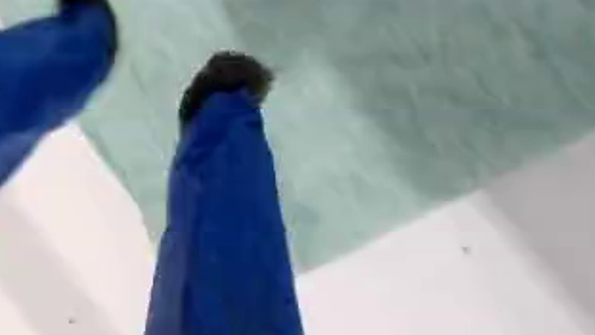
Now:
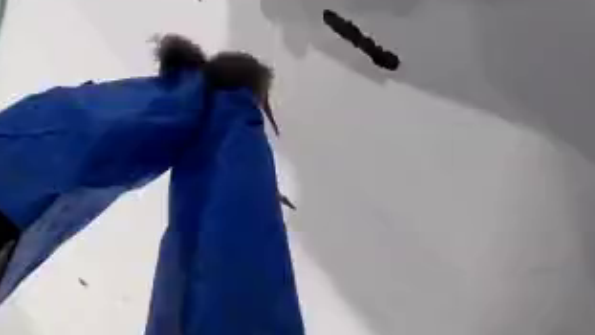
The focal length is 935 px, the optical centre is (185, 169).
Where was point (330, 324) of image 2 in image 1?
out of view
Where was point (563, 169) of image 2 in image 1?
out of view
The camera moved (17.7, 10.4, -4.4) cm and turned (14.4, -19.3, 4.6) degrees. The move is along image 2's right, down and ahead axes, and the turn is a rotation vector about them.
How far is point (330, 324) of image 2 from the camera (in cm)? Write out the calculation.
Same point in image 1: out of view, so can't triangulate
Depth ≈ 20.7 cm
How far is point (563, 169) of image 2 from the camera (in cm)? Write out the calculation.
Same point in image 1: out of view, so can't triangulate
Depth ≈ 15.5 cm
